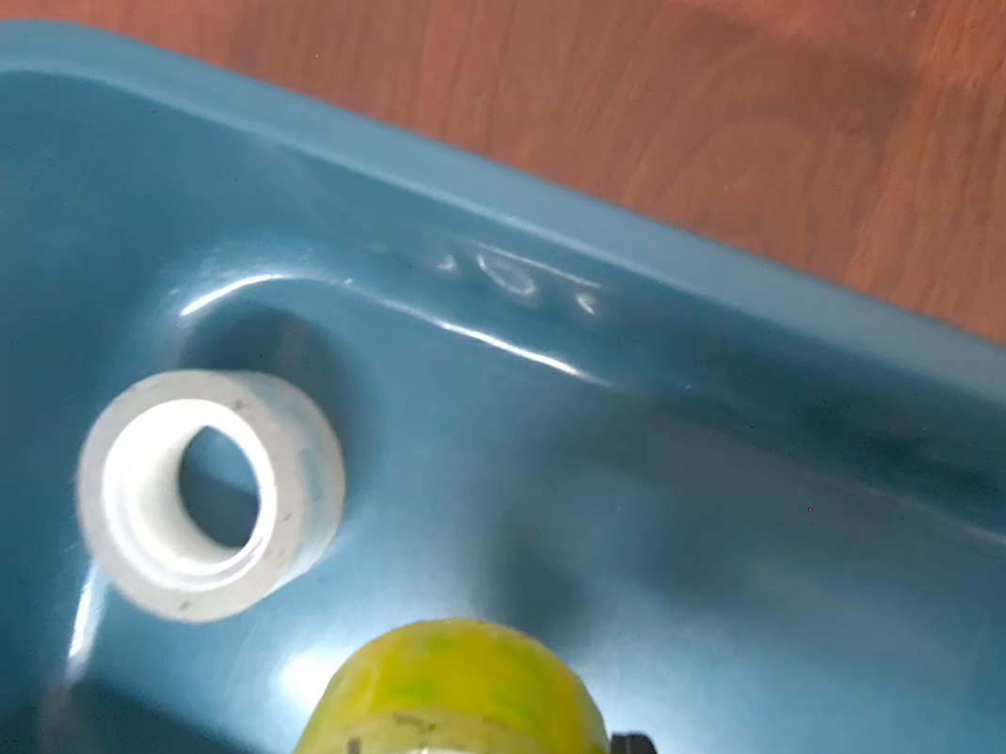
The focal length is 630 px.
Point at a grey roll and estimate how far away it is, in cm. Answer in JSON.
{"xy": [144, 509], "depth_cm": 13.0}
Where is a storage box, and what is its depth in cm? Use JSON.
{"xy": [824, 607], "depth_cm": 13.0}
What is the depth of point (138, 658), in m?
0.146
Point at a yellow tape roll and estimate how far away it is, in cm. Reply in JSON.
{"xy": [462, 684], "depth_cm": 8.3}
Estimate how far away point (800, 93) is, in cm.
12.9
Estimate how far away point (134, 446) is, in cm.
12.5
